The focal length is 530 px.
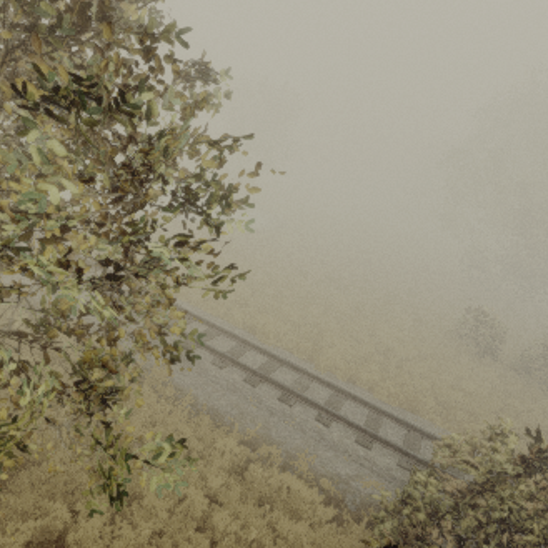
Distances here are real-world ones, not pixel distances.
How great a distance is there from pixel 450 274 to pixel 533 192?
38.2 feet

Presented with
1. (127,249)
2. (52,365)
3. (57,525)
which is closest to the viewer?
(127,249)

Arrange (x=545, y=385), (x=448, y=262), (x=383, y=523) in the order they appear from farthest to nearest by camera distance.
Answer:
(x=448, y=262), (x=545, y=385), (x=383, y=523)

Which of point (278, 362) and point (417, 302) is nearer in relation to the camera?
point (278, 362)

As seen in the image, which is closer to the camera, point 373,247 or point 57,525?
point 57,525

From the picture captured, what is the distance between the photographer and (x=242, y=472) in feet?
39.2

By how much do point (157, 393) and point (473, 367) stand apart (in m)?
15.5

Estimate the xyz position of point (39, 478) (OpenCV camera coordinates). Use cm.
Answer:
(-406, 346, 920)

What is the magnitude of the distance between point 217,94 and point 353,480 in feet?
30.1

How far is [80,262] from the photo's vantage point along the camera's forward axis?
3661mm

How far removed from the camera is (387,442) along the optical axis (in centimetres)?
1378

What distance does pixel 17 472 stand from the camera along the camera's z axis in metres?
9.45

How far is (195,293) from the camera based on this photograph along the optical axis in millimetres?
20030

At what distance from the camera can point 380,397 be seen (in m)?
17.0

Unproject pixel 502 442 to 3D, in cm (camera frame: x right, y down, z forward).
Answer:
(391, 285, 1073)

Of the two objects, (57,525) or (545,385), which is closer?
(57,525)

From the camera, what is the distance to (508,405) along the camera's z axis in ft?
65.7

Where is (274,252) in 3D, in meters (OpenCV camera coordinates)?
(-0.17, -1.36, 30.24)

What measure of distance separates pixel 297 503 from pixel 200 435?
2.48 m

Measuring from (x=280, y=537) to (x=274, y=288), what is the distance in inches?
596
